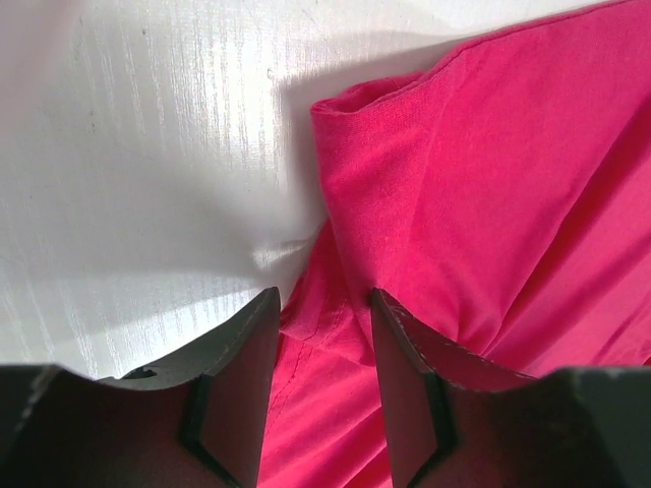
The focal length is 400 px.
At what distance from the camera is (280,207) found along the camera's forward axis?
0.465 ft

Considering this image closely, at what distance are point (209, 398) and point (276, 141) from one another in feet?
0.286

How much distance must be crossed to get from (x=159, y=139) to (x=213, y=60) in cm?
2.7

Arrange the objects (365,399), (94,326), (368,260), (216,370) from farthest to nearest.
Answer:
1. (365,399)
2. (368,260)
3. (94,326)
4. (216,370)

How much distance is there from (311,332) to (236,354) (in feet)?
0.259

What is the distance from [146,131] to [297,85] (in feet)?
0.154

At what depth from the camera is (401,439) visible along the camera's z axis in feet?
0.298

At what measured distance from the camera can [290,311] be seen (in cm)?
15.9

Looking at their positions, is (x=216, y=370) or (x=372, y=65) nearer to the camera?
(x=216, y=370)

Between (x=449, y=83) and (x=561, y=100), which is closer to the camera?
(x=449, y=83)

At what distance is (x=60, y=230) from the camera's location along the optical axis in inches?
4.34

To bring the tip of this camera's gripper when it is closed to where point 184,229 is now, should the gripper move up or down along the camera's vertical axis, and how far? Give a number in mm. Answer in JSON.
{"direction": "up", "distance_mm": 24}

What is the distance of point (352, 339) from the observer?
0.574ft

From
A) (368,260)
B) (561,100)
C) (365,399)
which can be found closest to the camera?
(368,260)

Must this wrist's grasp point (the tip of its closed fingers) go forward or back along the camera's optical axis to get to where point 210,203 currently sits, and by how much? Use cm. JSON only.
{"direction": "back", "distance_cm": 2.1}

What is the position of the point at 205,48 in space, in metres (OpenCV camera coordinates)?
(-0.033, -0.055, 0.107)

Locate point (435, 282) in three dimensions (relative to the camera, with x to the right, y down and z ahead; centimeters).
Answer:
(5.5, 1.6, 20.3)

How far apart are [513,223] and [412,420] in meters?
0.169

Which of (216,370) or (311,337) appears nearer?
(216,370)

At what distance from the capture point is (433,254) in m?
0.191

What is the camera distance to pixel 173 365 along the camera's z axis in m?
0.078

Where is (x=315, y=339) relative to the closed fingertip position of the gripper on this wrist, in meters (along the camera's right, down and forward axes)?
(-0.003, 0.019, 0.015)

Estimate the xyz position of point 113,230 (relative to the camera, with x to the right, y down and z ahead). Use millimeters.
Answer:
(-63, -6, 117)

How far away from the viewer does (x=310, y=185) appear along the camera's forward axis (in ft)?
0.471

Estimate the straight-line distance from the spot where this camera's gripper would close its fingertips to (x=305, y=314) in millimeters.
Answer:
14

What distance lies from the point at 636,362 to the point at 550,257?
39.5 cm

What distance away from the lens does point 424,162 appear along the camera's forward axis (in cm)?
14.5
